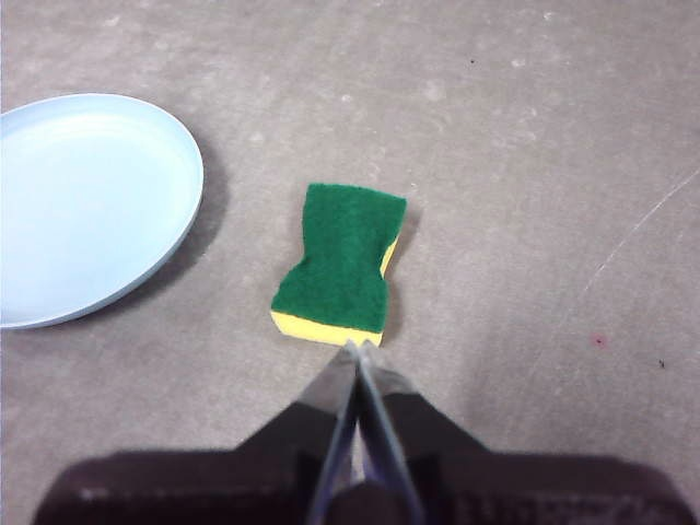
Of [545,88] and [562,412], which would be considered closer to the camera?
[562,412]

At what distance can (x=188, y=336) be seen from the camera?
1.032ft

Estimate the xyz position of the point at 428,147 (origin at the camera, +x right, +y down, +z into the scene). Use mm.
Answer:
(56, -93, 401)

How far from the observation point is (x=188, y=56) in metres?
0.462

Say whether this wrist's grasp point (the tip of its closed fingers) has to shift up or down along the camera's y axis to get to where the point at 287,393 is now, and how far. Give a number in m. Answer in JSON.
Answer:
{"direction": "down", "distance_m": 0.053}

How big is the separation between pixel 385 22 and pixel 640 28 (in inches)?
9.79

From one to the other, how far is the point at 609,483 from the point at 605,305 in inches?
11.87

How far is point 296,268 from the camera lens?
309 millimetres

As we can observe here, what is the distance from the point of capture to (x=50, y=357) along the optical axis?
0.306m

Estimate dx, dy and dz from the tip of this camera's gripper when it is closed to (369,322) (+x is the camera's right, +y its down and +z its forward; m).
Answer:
(0.006, 0.009, 0.151)

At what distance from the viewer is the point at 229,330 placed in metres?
0.316

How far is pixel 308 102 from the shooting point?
42.9 cm

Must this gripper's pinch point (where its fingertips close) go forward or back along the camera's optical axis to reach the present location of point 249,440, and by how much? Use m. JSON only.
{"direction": "back", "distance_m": 0.051}

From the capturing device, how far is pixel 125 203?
1.184 feet

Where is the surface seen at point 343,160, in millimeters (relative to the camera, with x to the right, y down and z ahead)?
(-12, -81, 394)

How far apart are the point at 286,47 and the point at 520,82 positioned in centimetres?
21.9

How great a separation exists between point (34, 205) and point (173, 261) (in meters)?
0.114

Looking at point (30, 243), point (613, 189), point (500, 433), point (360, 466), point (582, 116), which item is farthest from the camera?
point (582, 116)

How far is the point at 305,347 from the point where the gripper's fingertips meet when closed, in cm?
18.2

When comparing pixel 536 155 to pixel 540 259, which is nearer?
pixel 540 259

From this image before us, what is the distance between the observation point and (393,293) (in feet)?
1.084

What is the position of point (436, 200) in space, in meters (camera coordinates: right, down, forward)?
(0.059, -0.046, 0.372)

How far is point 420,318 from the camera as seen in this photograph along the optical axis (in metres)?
0.320

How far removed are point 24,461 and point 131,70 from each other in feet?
1.104

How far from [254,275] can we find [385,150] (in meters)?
0.149

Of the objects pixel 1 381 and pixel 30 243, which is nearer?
pixel 1 381

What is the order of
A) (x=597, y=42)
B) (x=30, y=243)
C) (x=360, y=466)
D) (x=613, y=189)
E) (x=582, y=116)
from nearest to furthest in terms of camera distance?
(x=360, y=466)
(x=30, y=243)
(x=613, y=189)
(x=582, y=116)
(x=597, y=42)
